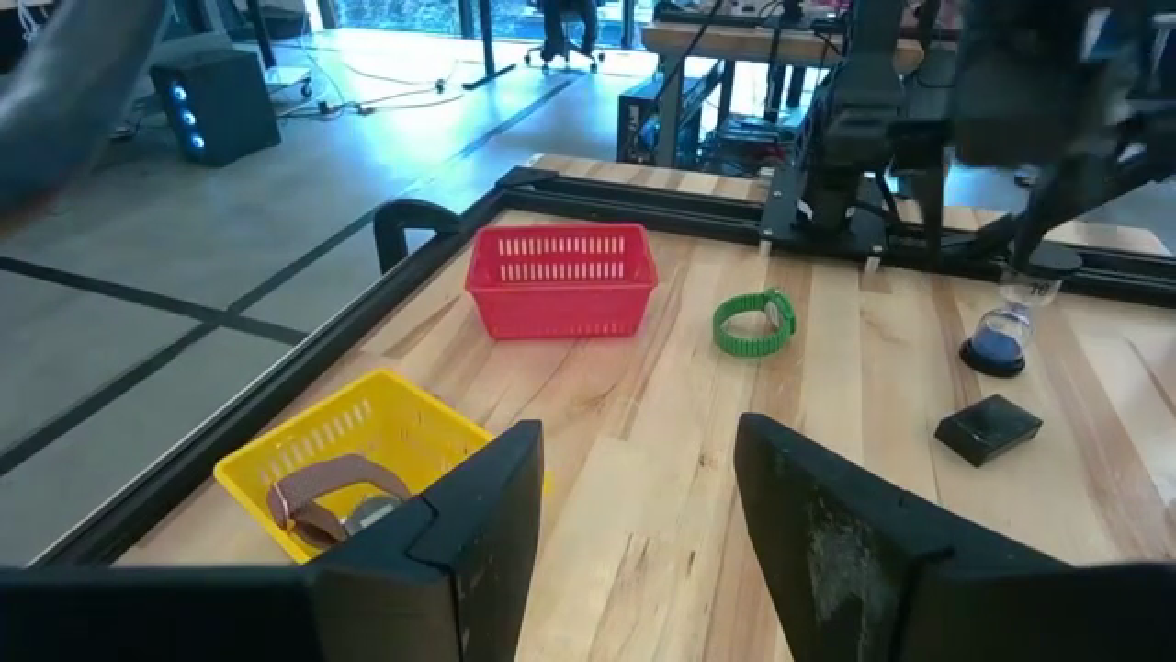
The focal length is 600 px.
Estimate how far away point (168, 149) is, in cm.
343.8
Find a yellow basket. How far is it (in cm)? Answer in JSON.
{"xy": [381, 420], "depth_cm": 38.9}
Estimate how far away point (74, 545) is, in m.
0.327
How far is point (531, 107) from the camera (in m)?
4.062
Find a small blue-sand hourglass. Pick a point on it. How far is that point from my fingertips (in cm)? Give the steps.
Where the fingertips would meet: pixel (647, 440), depth ≈ 11.0 cm
Small blue-sand hourglass: pixel (995, 348), depth ≈ 46.6 cm
Forward = object depth - fingertip depth = 46.6 - 11.0 = 35.6 cm
Right of the fingertips ≈ 30.8 cm
Down from the fingertips ≈ -1.0 cm
Distance = √(forward² + right² + down²) = √(35.6² + 30.8² + (-1.0)²) = 47.1 cm
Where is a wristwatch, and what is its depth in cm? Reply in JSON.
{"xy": [748, 348], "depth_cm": 48.2}
